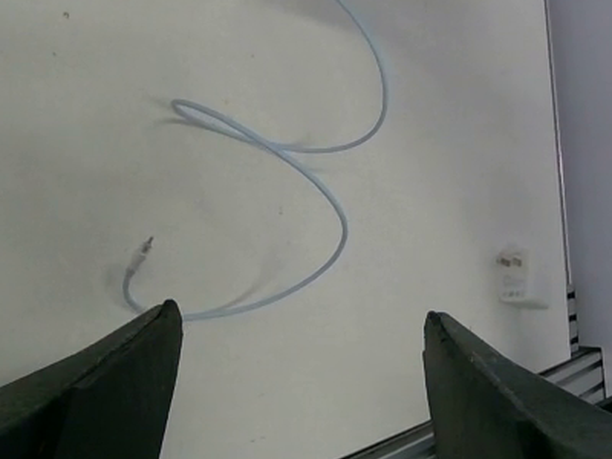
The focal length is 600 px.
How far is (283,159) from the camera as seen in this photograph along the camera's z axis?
41.2 cm

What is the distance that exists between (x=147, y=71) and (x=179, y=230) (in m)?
0.092

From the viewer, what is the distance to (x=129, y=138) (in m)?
0.333

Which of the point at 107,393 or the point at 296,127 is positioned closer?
the point at 107,393

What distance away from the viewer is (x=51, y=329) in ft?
0.967

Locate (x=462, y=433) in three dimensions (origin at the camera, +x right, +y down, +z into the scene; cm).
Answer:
(2.8, 3.7, 10.6)

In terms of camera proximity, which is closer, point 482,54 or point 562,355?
point 482,54

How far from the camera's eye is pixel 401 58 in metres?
0.518

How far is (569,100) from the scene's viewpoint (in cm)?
80.4

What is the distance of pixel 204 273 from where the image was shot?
14.14 inches

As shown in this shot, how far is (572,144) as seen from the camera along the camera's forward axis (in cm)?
80.2

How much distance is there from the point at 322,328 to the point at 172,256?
0.429 feet

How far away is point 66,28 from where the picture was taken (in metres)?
0.314

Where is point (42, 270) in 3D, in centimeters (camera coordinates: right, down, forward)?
(-12.9, 2.0, 29.4)

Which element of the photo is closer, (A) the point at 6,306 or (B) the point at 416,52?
(A) the point at 6,306

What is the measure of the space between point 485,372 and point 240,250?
0.950ft

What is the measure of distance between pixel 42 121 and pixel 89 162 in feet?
0.098

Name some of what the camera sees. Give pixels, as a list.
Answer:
- thin cable (280,150)
